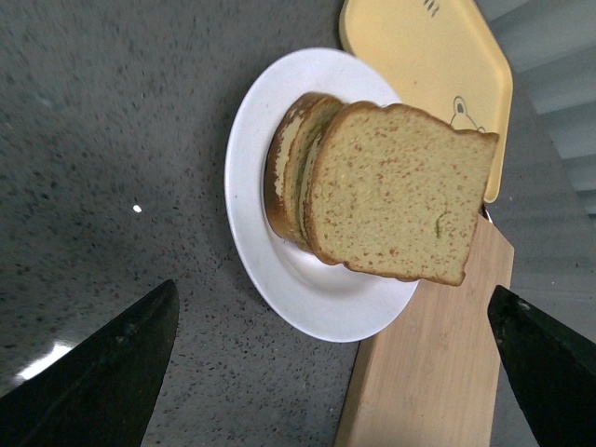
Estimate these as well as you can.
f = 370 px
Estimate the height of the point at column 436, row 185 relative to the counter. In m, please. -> about 0.074 m
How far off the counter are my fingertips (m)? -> about 0.127 m
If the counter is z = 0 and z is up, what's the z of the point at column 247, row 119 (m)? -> about 0.029 m
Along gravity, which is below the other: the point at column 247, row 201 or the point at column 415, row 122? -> the point at column 247, row 201
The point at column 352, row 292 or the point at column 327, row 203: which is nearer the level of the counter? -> the point at column 352, row 292
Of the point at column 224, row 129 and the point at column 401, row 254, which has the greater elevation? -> the point at column 401, row 254
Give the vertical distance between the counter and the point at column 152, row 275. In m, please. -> about 0.000 m
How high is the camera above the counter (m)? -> about 0.198 m
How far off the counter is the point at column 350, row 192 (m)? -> about 0.052 m
